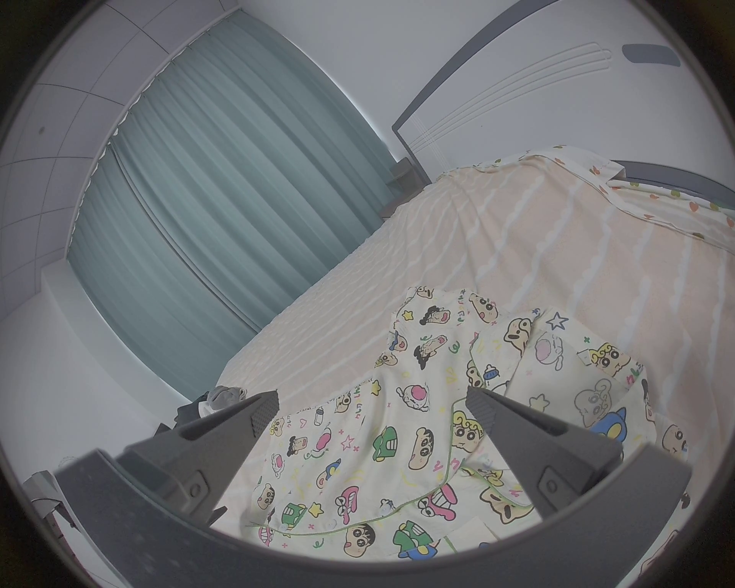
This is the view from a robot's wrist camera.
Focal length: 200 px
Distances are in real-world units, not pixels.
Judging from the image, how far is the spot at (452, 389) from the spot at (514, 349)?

about 9.0 cm

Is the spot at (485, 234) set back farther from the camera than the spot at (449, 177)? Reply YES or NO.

NO

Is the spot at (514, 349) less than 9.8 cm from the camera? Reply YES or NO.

NO

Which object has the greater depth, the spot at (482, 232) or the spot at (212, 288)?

the spot at (212, 288)

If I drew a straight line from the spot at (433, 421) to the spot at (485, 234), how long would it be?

about 32.5 cm

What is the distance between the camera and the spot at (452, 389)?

about 22.0 cm

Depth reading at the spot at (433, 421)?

about 20.8 cm

